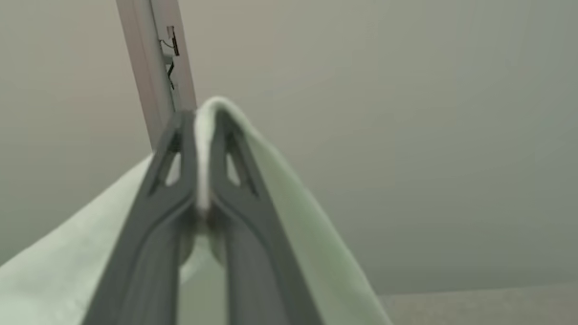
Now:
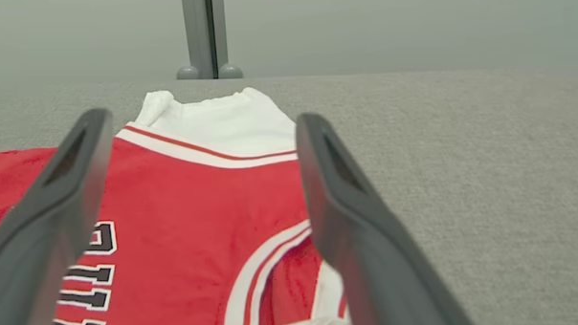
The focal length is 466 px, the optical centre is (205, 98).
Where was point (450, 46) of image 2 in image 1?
[489, 200]
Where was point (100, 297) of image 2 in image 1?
out of view
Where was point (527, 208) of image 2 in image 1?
out of view
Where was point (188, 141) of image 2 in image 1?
out of view
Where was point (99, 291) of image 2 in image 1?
out of view
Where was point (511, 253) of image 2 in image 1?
out of view
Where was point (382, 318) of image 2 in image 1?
on the gripper
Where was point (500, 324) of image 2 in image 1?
out of view
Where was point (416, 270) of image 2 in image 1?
on the gripper
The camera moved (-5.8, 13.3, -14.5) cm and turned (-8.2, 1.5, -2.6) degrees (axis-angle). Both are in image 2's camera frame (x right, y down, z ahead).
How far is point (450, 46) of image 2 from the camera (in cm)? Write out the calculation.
Match in image 1: (489, 200)
Lens distortion: small
With the camera's turn undone = (489, 200) rotated by (8.2, -1.5, 2.6) degrees = (463, 143)
Shift in y = 143 - 46 = 97 px
Pixels from centre = 143 - 98 = 45 px
Depth = (focal length * move down - pixels from centre * move ahead) / shift = (466 * 13.3 - 45 * (-14.5)) / 97 = (6197.8 - (-652.5)) / 97 = 6850.3 / 97 = 70.6 cm
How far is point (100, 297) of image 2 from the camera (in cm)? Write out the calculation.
Match in image 1: out of view, so can't triangulate
Depth by eye: about 23.9 cm
